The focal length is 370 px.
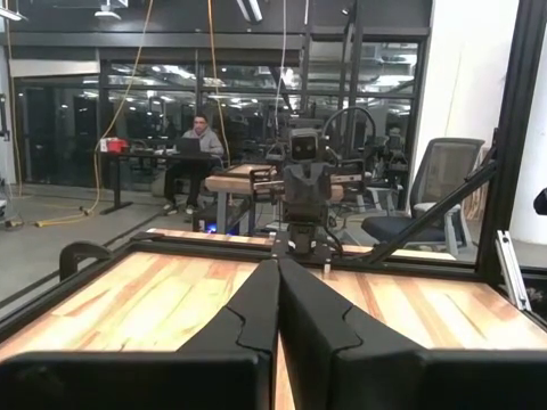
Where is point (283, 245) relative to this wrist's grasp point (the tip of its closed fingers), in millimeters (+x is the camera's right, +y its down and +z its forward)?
(17, 67, 688)

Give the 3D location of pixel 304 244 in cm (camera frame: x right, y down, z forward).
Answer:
(6.2, 8.1, 76.5)

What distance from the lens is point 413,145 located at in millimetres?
4098

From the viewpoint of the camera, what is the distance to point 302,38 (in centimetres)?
433.8

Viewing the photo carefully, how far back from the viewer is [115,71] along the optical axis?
4.583m

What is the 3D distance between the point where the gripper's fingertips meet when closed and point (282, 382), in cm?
34.4

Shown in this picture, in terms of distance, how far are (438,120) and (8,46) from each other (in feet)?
17.540

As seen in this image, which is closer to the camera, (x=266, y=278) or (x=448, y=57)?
(x=266, y=278)

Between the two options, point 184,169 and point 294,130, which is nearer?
point 294,130

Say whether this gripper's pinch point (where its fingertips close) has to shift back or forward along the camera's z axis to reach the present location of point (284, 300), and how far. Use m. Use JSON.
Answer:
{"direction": "back", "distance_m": 0.024}

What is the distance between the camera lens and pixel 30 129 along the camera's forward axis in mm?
4785

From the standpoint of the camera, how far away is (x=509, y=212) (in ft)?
2.345

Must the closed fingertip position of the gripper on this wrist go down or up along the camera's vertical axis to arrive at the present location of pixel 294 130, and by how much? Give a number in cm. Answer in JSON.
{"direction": "up", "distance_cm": 14.5}

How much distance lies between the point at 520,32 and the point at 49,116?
5.414 metres

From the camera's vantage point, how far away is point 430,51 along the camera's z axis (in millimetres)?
3902

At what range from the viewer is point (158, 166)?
477.8 cm

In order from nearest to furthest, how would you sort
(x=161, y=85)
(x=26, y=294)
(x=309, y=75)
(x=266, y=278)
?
(x=266, y=278) < (x=26, y=294) < (x=309, y=75) < (x=161, y=85)

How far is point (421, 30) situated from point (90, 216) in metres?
4.253

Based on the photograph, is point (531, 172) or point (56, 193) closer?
point (531, 172)

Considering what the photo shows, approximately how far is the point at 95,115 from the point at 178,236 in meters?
4.544

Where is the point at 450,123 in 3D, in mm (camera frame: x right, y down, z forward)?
(1800, -832, 3904)

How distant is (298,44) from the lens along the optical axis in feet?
14.238

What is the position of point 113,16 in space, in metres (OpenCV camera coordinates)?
(-1.986, -2.335, 4.418)

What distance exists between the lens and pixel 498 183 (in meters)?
0.704

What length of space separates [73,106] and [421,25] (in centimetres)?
431.9

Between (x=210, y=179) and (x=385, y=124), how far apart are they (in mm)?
2778

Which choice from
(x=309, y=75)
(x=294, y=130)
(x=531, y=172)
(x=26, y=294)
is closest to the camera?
(x=294, y=130)
